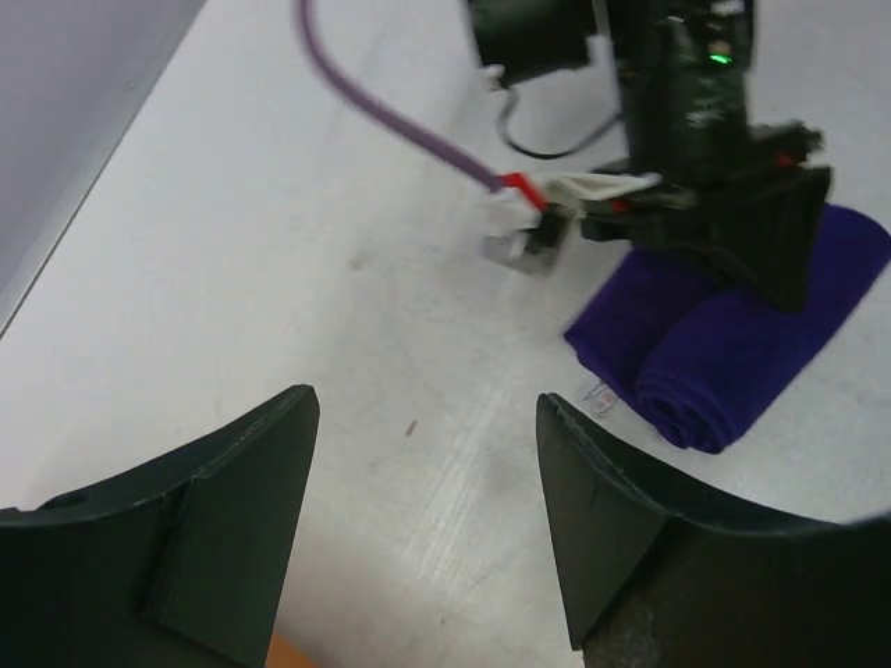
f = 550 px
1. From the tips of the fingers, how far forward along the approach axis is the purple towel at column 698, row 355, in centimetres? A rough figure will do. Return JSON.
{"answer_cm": 10}
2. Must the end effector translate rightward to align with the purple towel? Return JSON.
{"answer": true}
